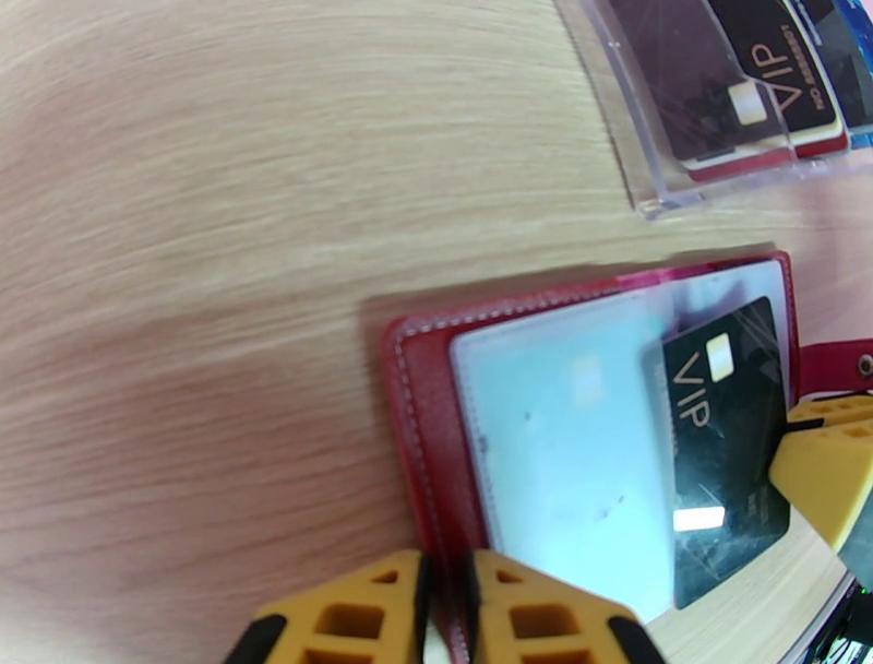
> Measuring sideways from the black VIP card at pixel 726,390, which edge of the frame, left or right, could a ruler reach in the shortest distance?
A) left
B) right
B) right
> Taking horizontal pixel position as a number rising toward the right, does the black VIP card at pixel 726,390 score higher than the wallet?
A) yes
B) no
A) yes
